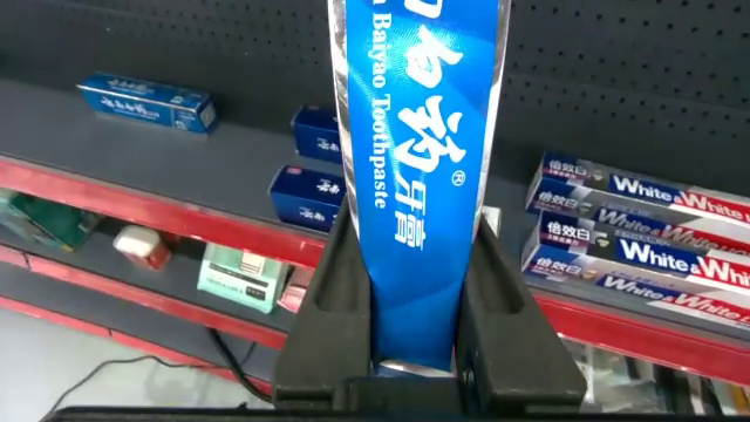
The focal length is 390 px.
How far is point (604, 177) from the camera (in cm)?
39.5
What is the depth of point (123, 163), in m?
0.506
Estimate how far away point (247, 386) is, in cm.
113.3
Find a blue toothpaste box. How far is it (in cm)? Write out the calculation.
Position in the image: (313, 122)
Edge pixels: (312, 106), (319, 158)
Size in pixels = sqrt((319 - 312)^2 + (158 - 106)^2) = 52 px
Physical size: about 6.4 cm
Depth = focal length * physical size / size in pixels = 390 * 6.4 / 52 = 48.0 cm
